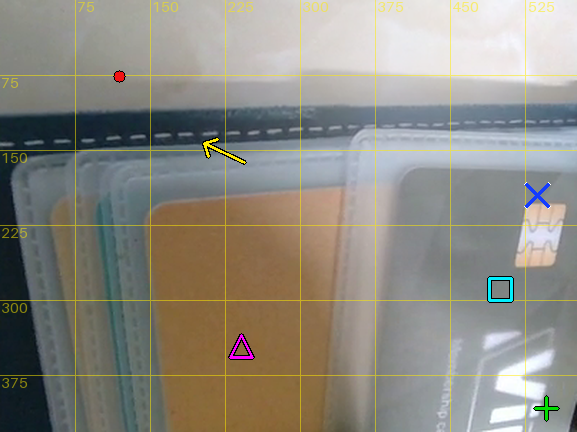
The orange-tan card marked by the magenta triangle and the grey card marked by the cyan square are 1.7 in apart.
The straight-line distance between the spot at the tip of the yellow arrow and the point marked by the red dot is 0.5 in.
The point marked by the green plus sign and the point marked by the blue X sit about 1.7 in from each other.
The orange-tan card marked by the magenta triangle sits 3.3 in from the camera.
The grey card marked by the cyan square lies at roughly 3.6 in from the camera.
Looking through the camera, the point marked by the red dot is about 3.1 in away.
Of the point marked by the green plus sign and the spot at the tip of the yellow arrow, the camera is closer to the spot at the tip of the yellow arrow.
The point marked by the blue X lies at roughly 3.5 in from the camera.
